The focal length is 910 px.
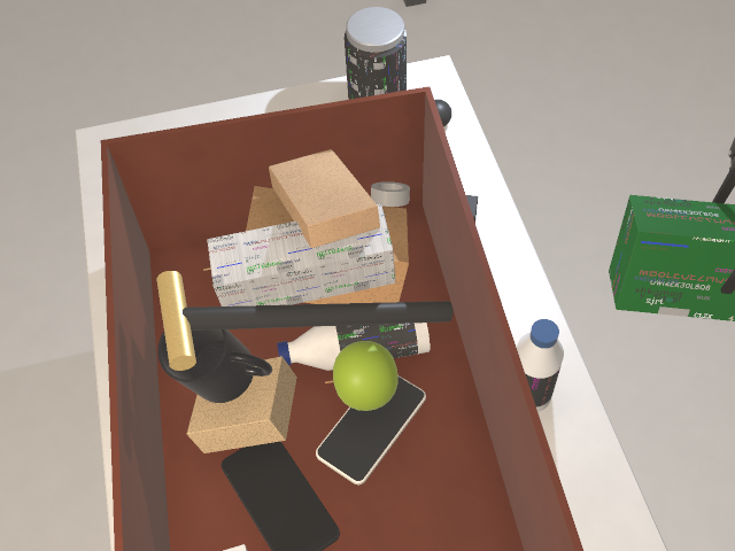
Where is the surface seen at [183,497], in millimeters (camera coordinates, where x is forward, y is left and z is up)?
(1049, 213, -257)

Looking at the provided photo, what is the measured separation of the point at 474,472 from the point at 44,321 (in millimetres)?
1514

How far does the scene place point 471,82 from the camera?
8.762ft

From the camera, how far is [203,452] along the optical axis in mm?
1061

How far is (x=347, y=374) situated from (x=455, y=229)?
0.212 m

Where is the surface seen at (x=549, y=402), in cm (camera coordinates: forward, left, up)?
(110.0, -22.0, -15.3)

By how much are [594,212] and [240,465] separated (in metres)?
1.563

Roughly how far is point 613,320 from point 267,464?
1.343 m

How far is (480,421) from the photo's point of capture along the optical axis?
109.0 cm

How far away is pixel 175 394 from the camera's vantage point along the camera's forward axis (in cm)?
112.5

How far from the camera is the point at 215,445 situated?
1.048 m

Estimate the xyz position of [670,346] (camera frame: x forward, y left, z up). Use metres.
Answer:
(2.150, -0.714, -0.167)

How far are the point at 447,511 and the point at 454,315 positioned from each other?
262 mm

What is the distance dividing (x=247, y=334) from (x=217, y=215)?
170mm

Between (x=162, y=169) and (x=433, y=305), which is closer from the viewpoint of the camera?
(x=433, y=305)

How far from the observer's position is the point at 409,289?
120.1cm

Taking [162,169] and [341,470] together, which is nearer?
[341,470]

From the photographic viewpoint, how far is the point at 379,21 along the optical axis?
4.217 ft

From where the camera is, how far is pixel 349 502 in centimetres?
103.9

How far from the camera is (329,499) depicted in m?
1.041
